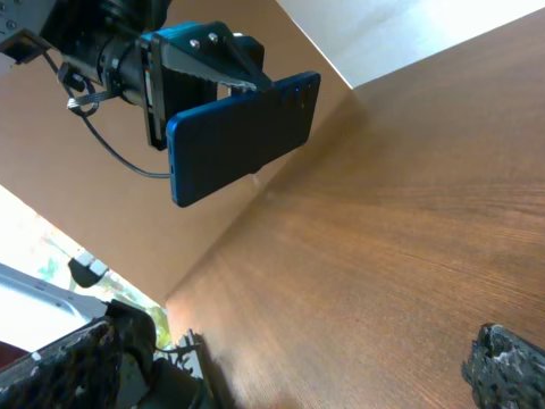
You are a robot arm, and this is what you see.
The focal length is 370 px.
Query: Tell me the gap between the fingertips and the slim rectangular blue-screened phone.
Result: approx 207 millimetres
